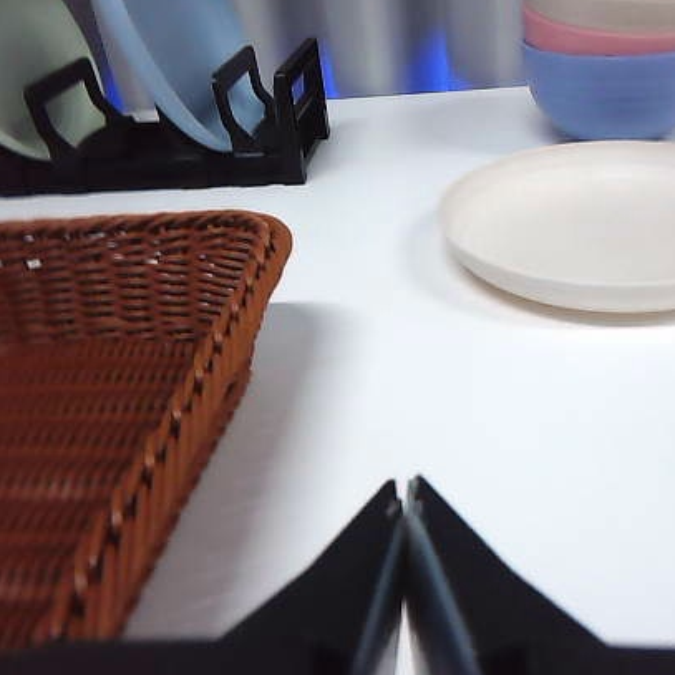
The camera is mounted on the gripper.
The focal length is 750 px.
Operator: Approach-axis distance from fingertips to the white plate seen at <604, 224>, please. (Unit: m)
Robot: 0.343 meters
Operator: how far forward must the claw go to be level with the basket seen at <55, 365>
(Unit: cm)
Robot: 24.0 centimeters
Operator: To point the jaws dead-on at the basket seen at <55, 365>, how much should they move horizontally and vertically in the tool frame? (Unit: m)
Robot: 0.173 meters left and 0.067 meters down
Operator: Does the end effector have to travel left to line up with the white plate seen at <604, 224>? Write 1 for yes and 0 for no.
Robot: 0
